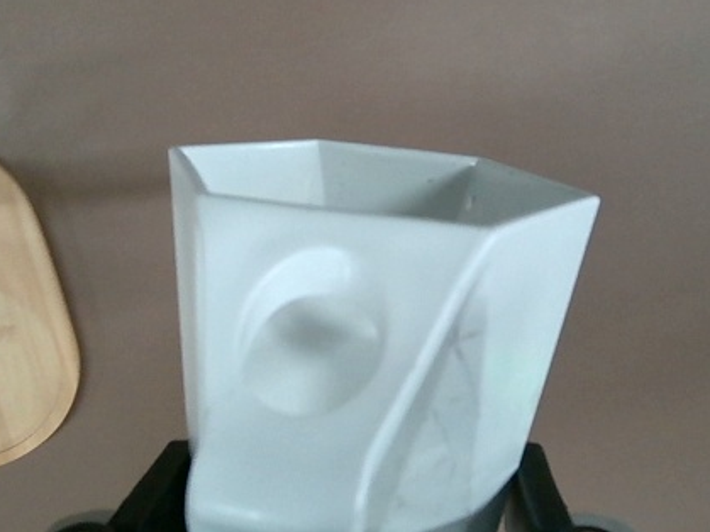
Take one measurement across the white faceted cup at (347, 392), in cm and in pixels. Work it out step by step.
True span ≈ 8.2 cm
Edges: (187, 392), (539, 392)
Span in the image = 539 − 187 = 352 px
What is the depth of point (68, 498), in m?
0.459
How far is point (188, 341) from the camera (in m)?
0.133
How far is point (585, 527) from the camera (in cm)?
11.5
